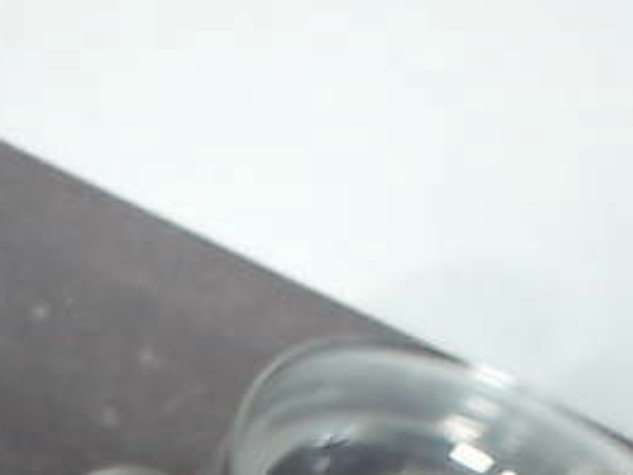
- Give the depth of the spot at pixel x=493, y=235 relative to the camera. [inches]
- 31.9in
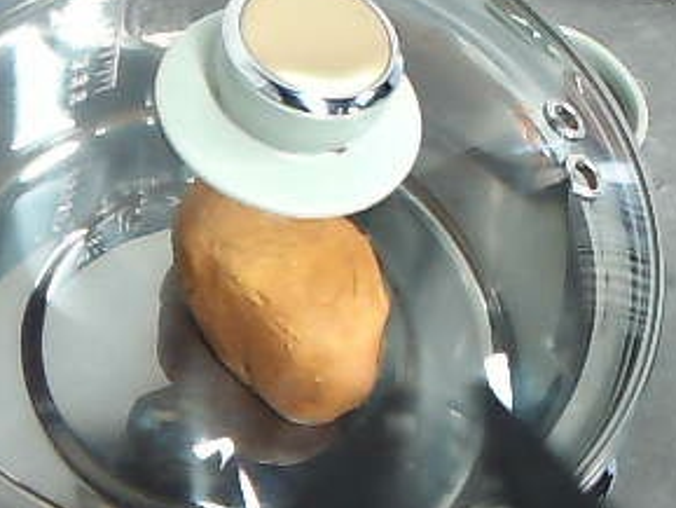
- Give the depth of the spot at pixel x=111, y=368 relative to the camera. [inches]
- 15.3in
